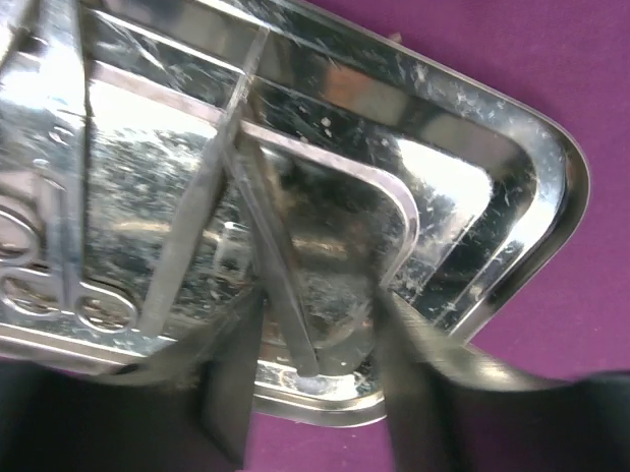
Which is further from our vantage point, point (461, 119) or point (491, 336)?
point (491, 336)

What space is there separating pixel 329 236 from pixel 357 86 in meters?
0.049

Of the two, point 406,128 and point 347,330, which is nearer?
point 406,128

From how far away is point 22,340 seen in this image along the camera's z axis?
167 mm

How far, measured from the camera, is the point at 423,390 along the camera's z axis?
76 millimetres

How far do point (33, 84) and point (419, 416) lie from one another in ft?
0.410

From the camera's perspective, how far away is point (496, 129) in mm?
110

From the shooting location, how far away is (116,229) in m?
0.134

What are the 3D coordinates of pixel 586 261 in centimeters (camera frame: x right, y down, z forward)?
(9.7, 0.9, 14.0)

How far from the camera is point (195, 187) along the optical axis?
0.123 metres

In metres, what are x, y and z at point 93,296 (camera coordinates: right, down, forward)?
(-0.085, 0.023, 0.153)

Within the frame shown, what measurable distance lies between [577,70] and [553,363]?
0.130m

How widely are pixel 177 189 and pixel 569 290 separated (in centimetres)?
14.5

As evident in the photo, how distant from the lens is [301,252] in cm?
13.8

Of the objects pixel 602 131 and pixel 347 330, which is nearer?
pixel 602 131

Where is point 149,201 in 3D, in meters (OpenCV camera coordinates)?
(-0.053, -0.011, 0.127)

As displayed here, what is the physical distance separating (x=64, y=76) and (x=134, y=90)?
0.70 inches

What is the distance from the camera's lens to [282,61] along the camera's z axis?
0.331ft

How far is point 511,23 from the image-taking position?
0.097 metres

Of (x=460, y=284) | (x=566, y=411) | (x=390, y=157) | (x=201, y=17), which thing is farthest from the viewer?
(x=460, y=284)

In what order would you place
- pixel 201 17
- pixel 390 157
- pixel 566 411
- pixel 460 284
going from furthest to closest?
1. pixel 460 284
2. pixel 390 157
3. pixel 201 17
4. pixel 566 411

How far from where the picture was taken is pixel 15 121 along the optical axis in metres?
0.112
